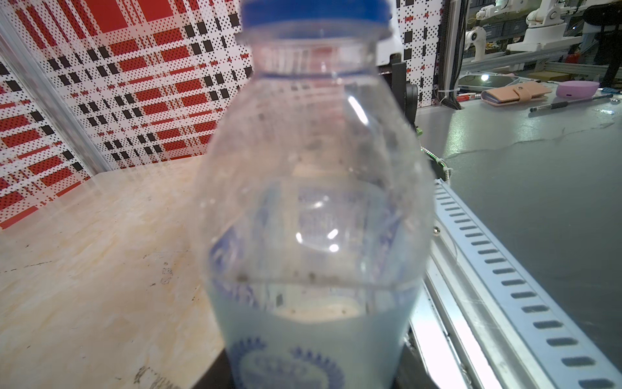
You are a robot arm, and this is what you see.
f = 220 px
Ranking point [448, 147] and point [109, 94] by depth, the farther comes out as point [109, 94].
Relative to the camera, point [452, 66] sits at a depth of 0.544 meters.
Out of point [448, 189] and point [551, 343], the one further from the camera is point [448, 189].
From point [109, 94] to point [448, 189] it is 0.820 meters.
